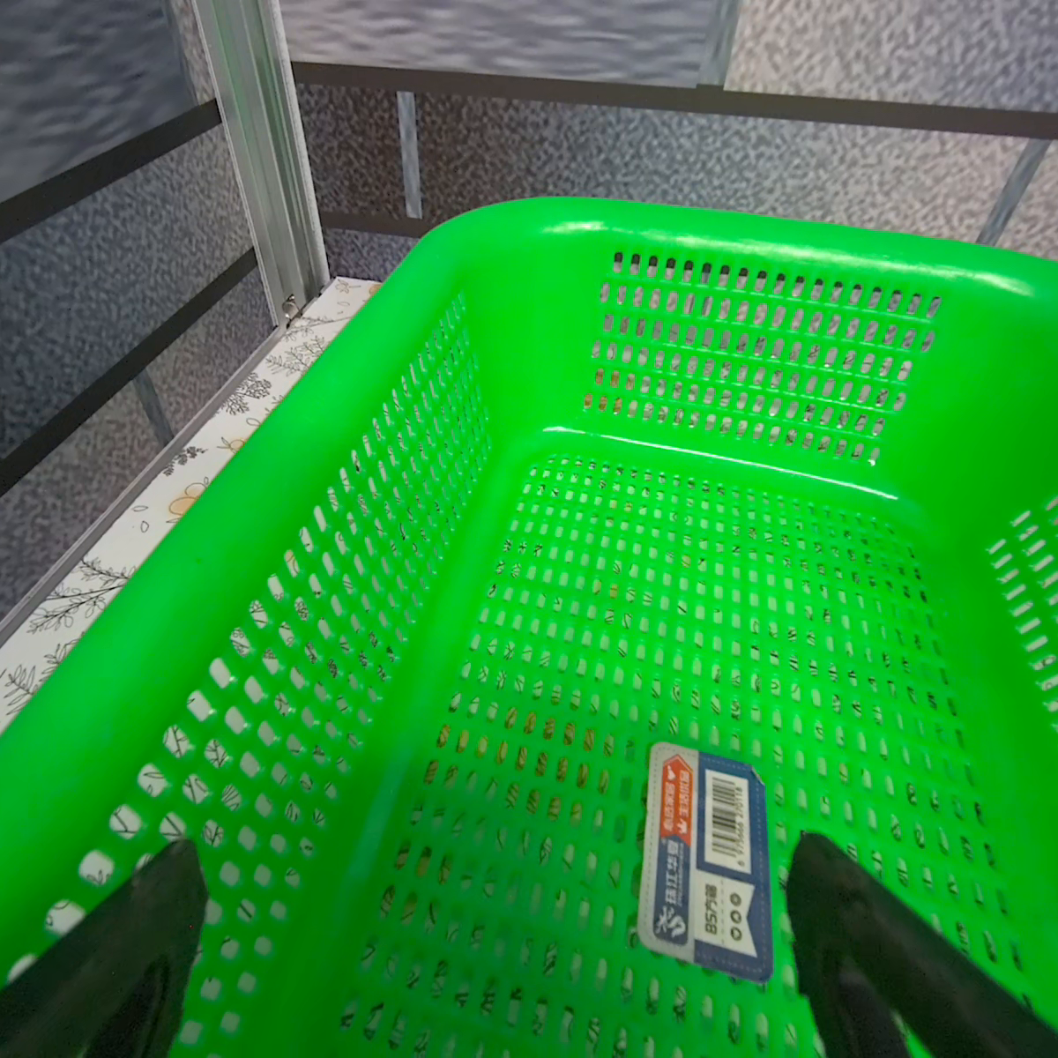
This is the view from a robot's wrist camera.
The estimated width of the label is 3 cm.
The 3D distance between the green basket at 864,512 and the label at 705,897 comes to 17 cm.
